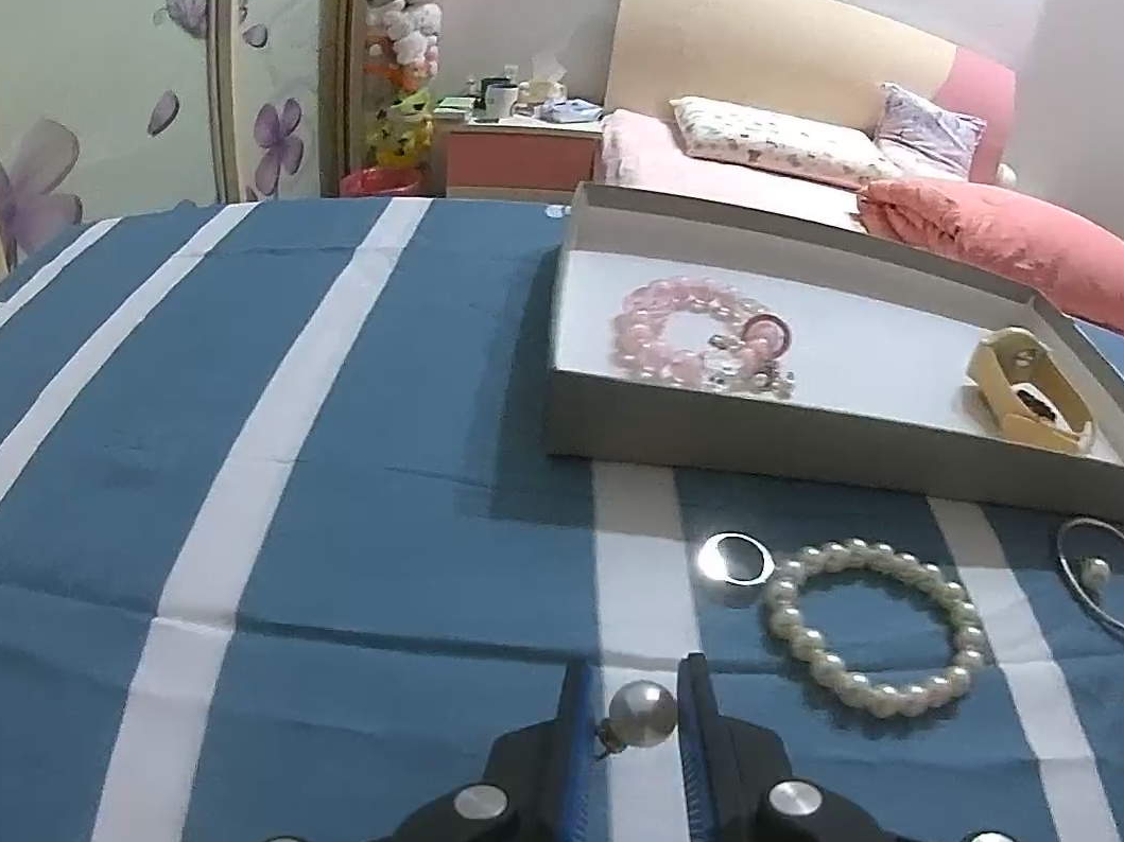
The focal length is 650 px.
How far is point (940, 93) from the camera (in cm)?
175.1
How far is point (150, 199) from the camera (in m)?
0.857
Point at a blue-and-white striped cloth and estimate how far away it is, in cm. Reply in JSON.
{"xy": [235, 508], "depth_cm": 18.2}
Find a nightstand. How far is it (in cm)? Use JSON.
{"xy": [512, 158], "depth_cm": 165.9}
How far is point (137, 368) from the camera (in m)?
0.223
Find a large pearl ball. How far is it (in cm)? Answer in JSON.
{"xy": [641, 708], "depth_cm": 11.7}
